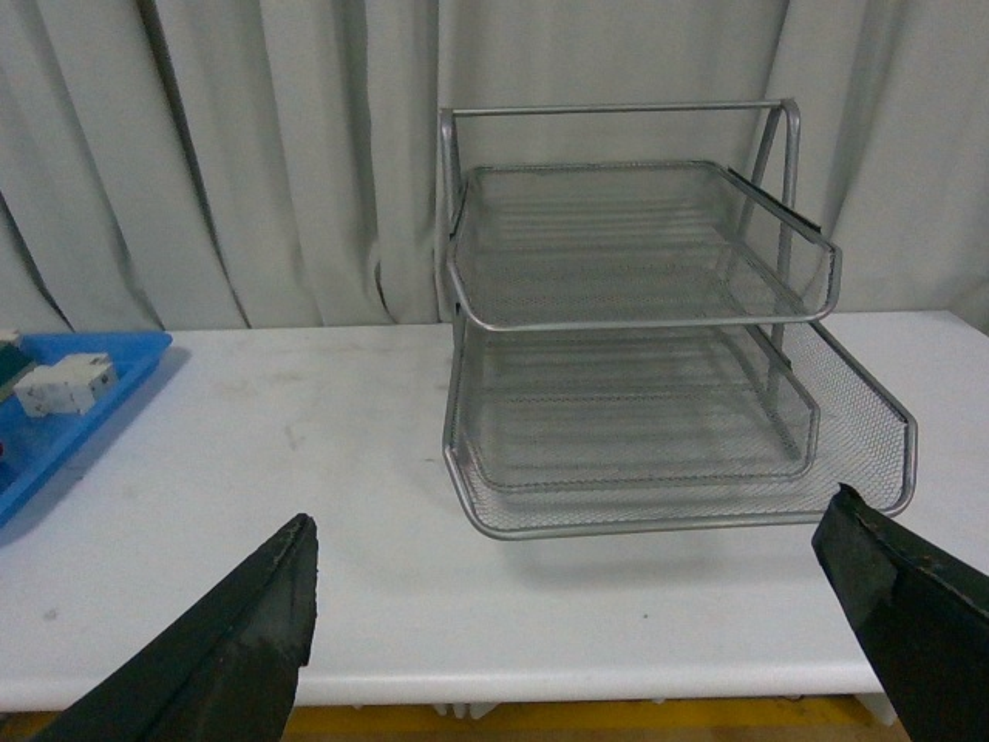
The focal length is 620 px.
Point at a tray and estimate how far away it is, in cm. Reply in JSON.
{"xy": [584, 432], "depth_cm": 56.2}
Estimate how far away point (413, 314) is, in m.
0.737
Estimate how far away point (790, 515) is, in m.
0.319
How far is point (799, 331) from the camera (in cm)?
45.2
